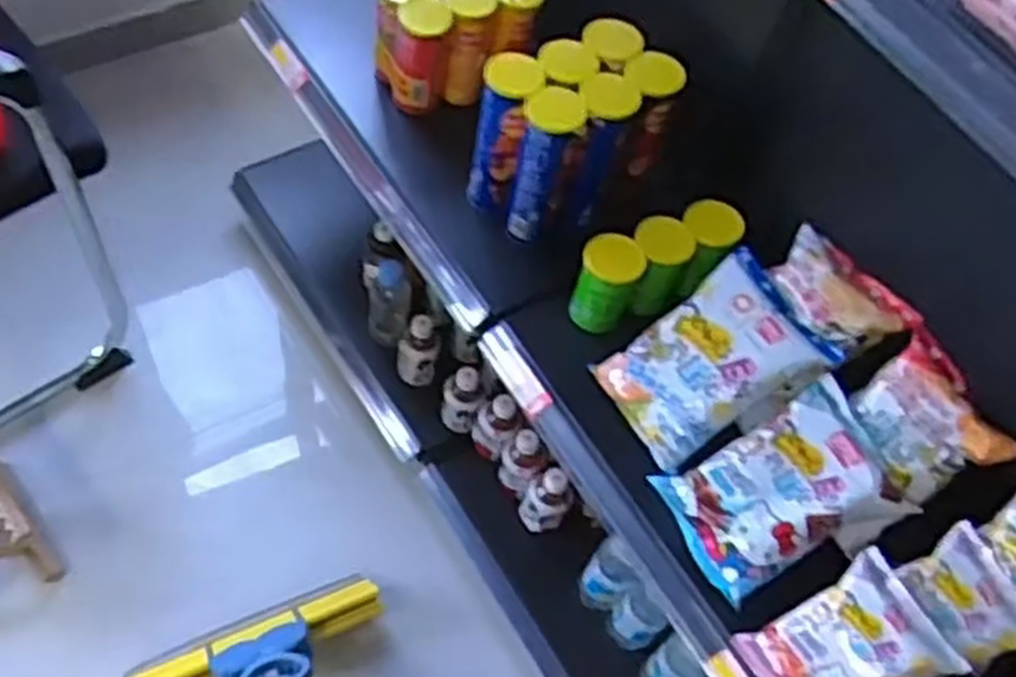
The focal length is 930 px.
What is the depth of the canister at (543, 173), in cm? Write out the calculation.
Edge pixels: (558, 86), (532, 241)
True size ≈ 19.2 cm
Size in the image = √((558 − 532)² + (241 − 86)²) = 157 px
Depth = focal length × true size ÷ size in the image = 930 × 19.2 ÷ 157 = 113.7 cm
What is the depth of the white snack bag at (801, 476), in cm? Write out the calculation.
Edge pixels: (689, 552), (872, 443)
True size ≈ 23.0 cm
Size in the image = √((872 − 689)² + (552 − 443)²) = 213 px
Depth = focal length × true size ÷ size in the image = 930 × 23.0 ÷ 213 = 100.4 cm
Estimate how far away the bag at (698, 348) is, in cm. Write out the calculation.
Edge pixels: (629, 425), (782, 303)
True size ≈ 22.4 cm
Size in the image = √((782 − 629)² + (425 − 303)²) = 196 px
Depth = focal length × true size ÷ size in the image = 930 × 22.4 ÷ 196 = 106.3 cm
